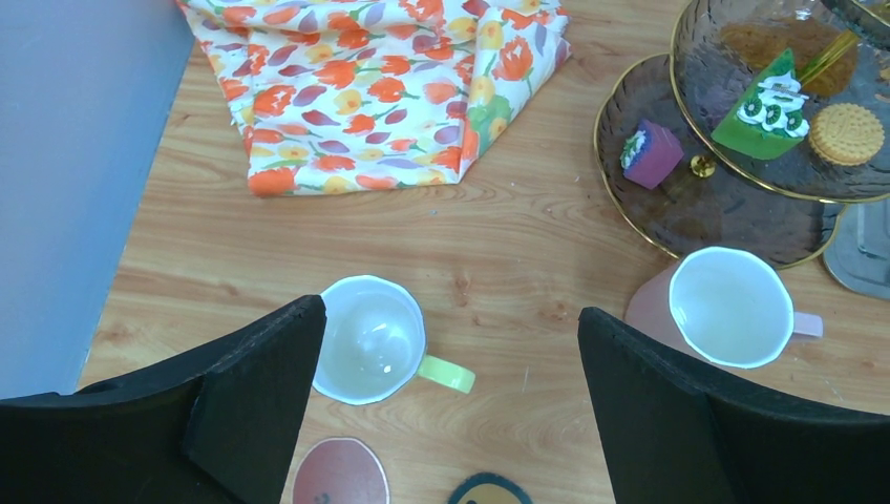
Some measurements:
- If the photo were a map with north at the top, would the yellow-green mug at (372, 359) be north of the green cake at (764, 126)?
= no
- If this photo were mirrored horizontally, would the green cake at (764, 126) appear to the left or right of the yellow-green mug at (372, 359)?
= left
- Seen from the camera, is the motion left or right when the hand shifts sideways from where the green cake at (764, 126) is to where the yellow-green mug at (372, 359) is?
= left
